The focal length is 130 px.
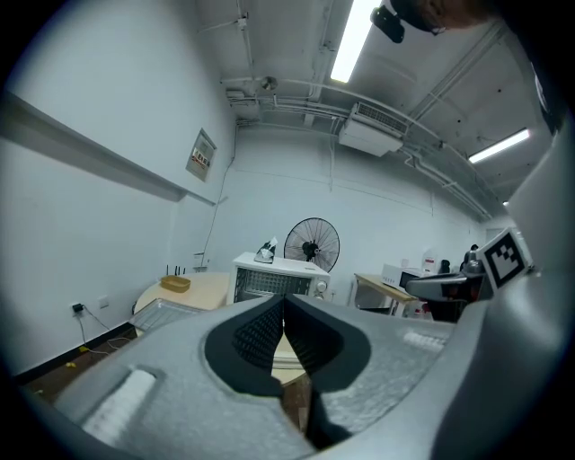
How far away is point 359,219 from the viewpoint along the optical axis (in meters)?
2.107

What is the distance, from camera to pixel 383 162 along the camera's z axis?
2.163m

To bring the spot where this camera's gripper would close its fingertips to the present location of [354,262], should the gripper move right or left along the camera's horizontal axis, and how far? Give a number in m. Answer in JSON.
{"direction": "right", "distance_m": 1.153}

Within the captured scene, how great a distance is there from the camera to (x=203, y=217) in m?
1.809

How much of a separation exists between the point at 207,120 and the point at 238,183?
3.415ft

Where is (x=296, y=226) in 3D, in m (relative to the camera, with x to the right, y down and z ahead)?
(0.144, -0.018, 1.509)

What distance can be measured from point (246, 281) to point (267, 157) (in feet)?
6.797

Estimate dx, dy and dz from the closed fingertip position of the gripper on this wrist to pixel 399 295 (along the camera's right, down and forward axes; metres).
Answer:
(1.146, 0.616, 0.930)

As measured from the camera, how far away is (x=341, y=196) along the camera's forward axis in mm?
2130

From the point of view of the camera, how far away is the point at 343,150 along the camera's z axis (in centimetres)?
216.1

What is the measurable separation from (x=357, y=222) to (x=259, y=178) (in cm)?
177.7

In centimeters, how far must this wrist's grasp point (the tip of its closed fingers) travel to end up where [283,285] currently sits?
70.9

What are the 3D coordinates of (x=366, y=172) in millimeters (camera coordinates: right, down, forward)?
(1489, -1009, 2153)

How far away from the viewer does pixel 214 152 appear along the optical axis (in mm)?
1682

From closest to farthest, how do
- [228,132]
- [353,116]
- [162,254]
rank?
[162,254] < [353,116] < [228,132]

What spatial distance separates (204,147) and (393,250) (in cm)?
341.5

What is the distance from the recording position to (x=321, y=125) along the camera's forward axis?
2116 millimetres

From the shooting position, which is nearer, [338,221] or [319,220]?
[319,220]

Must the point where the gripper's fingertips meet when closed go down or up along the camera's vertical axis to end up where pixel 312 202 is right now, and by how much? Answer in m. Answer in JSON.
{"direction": "up", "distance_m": 0.466}

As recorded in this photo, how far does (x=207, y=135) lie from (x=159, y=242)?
4.581 feet

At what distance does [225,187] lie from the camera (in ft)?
6.913

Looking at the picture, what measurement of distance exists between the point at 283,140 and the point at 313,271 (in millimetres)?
2370

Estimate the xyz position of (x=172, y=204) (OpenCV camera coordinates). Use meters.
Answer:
(-1.267, -0.275, 1.291)

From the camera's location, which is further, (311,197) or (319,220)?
(311,197)

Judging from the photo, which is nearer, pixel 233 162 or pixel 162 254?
pixel 162 254

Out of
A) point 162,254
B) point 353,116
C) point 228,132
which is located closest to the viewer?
point 162,254

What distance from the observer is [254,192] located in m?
2.121
